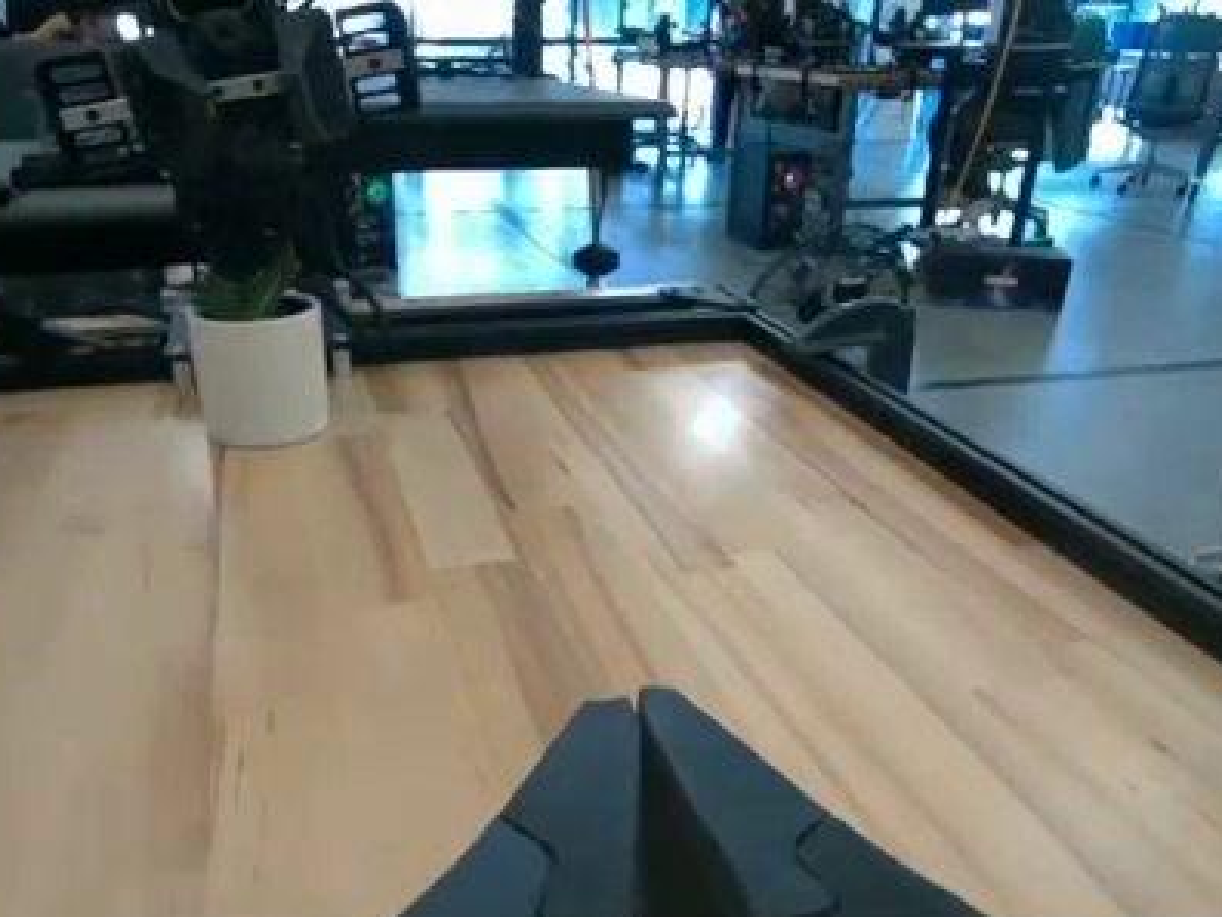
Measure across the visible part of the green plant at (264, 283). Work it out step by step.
Physical size ≈ 6.2 cm
Edge pixels: (199, 305), (302, 271)
Size in pixels = √((302 − 199)² + (305 − 271)²) = 108 px
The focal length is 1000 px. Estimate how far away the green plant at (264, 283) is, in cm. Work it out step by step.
Distance from the camera = focal length × physical size ÷ size in pixels = 1000 × 6.2 ÷ 108 = 57.4 cm
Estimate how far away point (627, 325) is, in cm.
77.9
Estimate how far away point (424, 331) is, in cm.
74.8
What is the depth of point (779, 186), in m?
4.45
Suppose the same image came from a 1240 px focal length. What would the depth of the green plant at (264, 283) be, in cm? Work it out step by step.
Distance from the camera = focal length × physical size ÷ size in pixels = 1240 × 6.2 ÷ 108 = 71.2 cm
